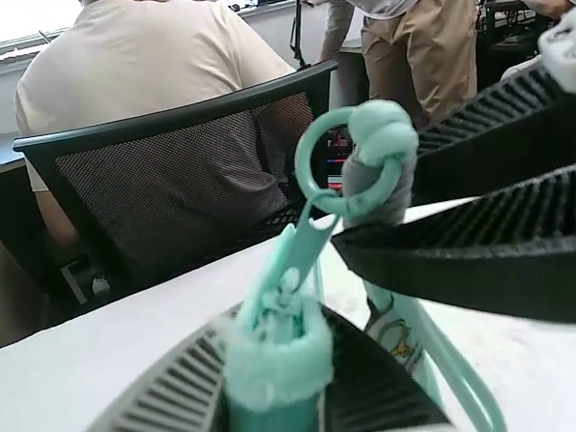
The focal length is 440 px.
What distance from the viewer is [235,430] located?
98 millimetres

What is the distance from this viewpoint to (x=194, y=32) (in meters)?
0.80

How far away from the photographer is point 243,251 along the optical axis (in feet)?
1.89

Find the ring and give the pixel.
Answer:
[331, 174]

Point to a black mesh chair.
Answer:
(175,155)

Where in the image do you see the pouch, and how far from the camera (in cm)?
(277, 362), 9.9 cm

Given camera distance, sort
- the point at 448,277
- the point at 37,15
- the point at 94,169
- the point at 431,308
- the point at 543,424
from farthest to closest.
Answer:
the point at 37,15
the point at 94,169
the point at 431,308
the point at 543,424
the point at 448,277

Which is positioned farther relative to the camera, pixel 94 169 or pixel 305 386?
pixel 94 169

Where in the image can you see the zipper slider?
(298,255)

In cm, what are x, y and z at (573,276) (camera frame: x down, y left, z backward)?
(1.0, -4.8, -7.4)

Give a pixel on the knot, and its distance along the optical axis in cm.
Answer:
(386, 135), 10.4 cm

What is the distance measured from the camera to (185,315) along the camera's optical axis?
18.96 inches

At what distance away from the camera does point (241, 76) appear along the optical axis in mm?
849

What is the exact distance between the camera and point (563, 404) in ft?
0.98

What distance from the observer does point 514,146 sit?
117 millimetres

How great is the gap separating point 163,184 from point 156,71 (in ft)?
0.70

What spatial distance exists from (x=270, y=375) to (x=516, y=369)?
1.005 ft

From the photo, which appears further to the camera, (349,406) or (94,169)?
(94,169)

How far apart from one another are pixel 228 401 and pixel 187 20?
32.27 inches

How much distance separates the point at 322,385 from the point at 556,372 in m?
0.31

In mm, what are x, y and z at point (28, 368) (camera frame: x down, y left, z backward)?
(161, 274, -461)

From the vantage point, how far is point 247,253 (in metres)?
0.57
